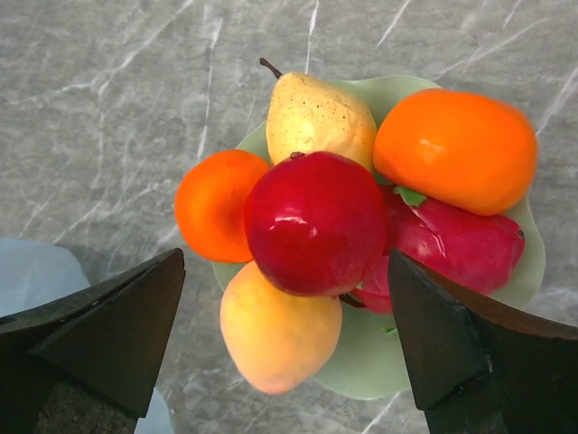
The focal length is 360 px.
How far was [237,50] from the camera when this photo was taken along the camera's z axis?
1.145ft

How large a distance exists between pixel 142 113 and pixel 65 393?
0.353 m

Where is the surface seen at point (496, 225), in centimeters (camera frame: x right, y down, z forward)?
(11.4, 0.6, 20.1)

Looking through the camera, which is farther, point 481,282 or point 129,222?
point 129,222

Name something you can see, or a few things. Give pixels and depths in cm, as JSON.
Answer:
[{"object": "top red apple", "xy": [315, 221], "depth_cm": 16.3}, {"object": "plate", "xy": [361, 366], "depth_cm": 25.9}]

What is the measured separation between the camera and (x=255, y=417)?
32.7 centimetres

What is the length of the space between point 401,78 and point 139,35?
0.298 metres

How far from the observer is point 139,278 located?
110 mm

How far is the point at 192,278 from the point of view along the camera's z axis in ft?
1.151

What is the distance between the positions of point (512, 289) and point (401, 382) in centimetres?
9.4

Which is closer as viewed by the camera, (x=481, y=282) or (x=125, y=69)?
(x=481, y=282)

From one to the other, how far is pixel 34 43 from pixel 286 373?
18.88 inches

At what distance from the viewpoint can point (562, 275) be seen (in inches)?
10.50

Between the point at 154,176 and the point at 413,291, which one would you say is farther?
the point at 154,176

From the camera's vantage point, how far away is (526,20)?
28.1 cm

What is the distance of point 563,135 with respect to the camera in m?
0.271

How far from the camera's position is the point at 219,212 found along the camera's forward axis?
0.213 meters

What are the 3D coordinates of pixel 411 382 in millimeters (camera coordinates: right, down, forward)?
(39, 57, 119)
